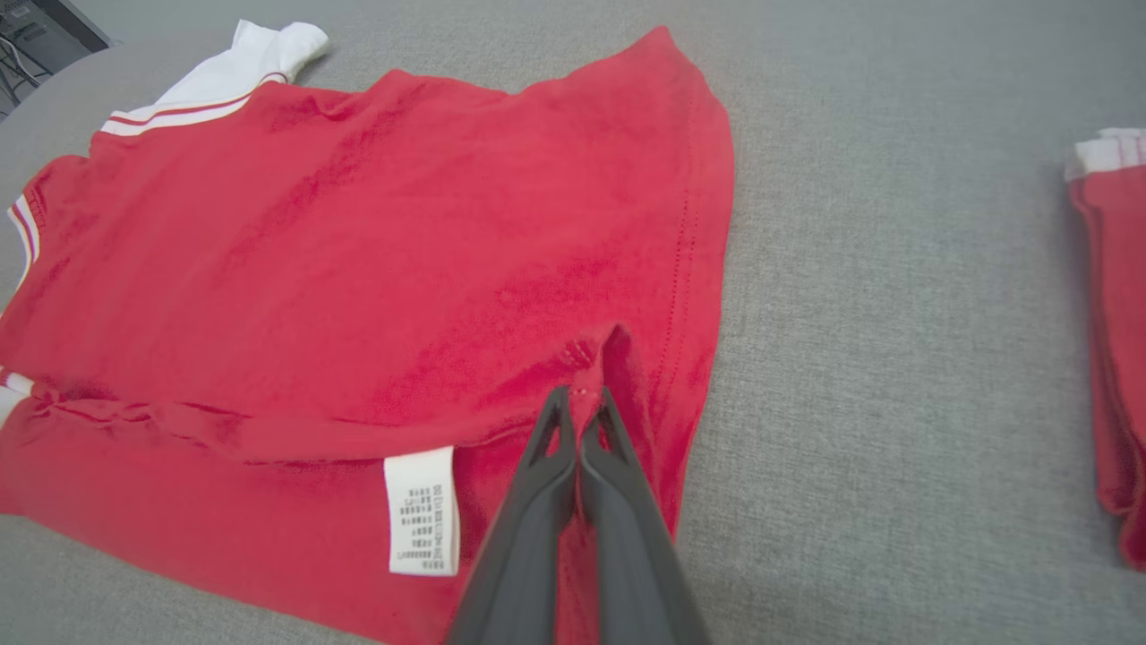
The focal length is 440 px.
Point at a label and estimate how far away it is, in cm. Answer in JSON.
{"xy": [422, 510], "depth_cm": 11.9}
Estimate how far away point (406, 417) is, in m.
0.161
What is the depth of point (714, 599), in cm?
12.6
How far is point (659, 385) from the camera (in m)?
0.144
